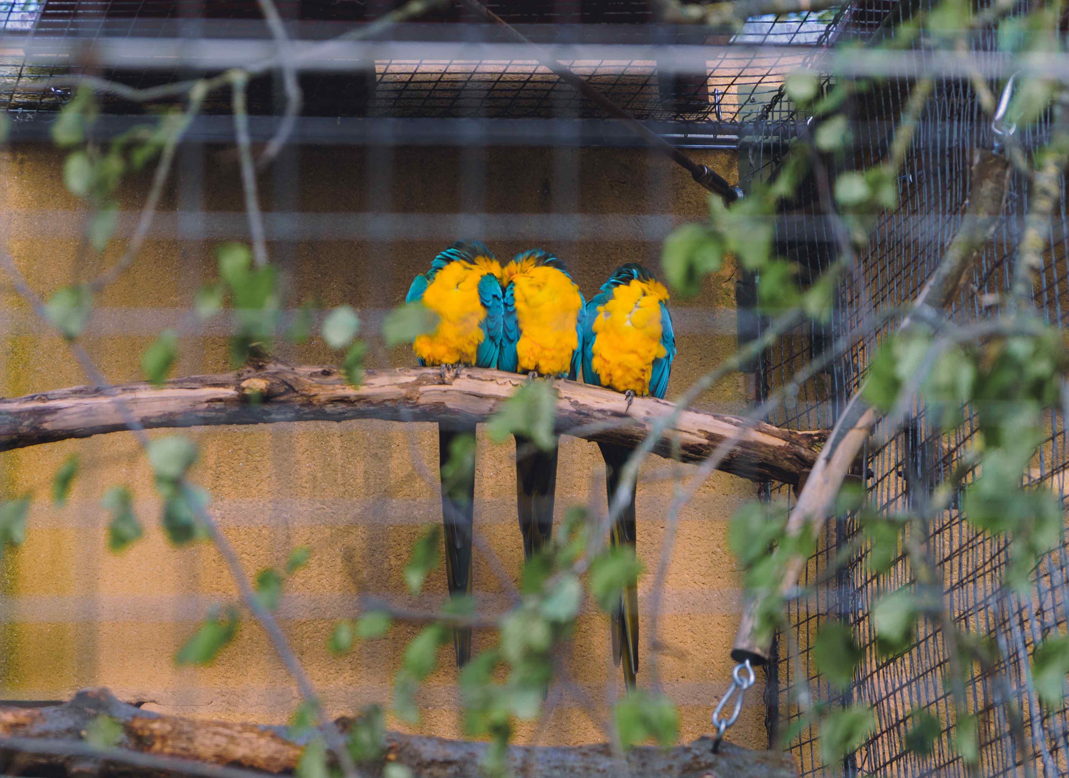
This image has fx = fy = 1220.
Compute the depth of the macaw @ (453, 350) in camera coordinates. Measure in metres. I'd estimate 2.667 metres.
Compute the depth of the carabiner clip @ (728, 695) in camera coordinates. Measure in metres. I'd estimate 1.657 metres.
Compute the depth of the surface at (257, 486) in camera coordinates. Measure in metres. I'd estimate 3.029 metres.
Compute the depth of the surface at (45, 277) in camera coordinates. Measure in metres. I'd estimate 3.054 metres.
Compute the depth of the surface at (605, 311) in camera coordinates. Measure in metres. I'd estimate 2.767 metres.
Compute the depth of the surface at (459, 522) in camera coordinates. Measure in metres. I'd estimate 2.544 metres.
